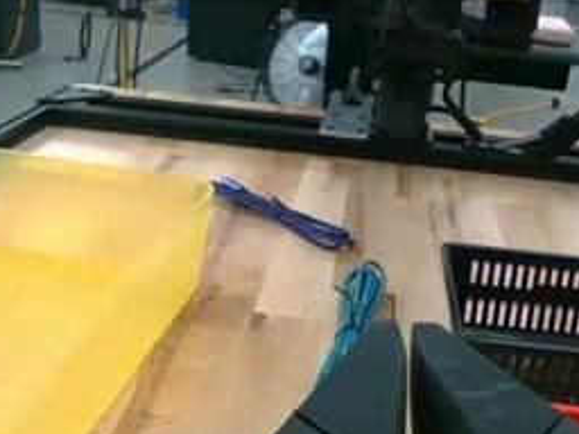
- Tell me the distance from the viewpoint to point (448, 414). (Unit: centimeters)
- ~7.9 cm
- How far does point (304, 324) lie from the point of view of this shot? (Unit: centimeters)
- ~42.6 cm
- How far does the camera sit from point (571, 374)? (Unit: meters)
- ~0.356 m
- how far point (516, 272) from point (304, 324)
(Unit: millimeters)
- ~145 mm
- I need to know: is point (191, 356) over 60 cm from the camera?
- no
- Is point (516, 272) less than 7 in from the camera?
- no
